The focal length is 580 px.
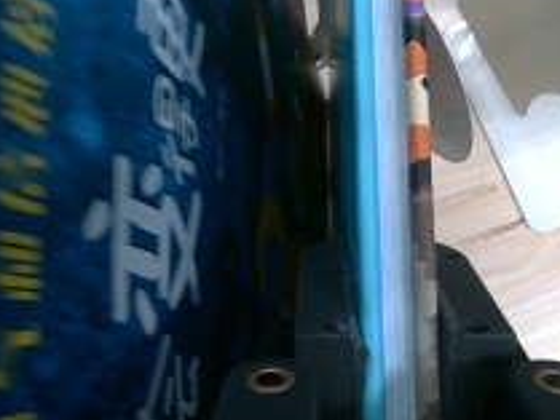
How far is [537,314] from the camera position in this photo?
31.3cm

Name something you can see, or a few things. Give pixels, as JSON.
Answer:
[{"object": "dark blue cover", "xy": [28, 236]}]

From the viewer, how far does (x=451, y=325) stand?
79 millimetres

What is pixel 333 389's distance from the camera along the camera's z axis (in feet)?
0.253

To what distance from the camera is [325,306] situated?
8.7 centimetres

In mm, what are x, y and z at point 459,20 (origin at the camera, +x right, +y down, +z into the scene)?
(108, -114, 350)

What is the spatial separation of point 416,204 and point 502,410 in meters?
0.029

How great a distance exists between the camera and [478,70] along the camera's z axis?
34.4cm

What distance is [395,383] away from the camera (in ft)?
0.244

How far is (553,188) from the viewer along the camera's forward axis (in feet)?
1.066

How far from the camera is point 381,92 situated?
0.270 ft

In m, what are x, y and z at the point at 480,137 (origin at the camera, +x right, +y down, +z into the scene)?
(0.118, -0.043, 0.337)

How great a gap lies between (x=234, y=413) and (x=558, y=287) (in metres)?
0.297

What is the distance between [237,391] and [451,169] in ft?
0.944
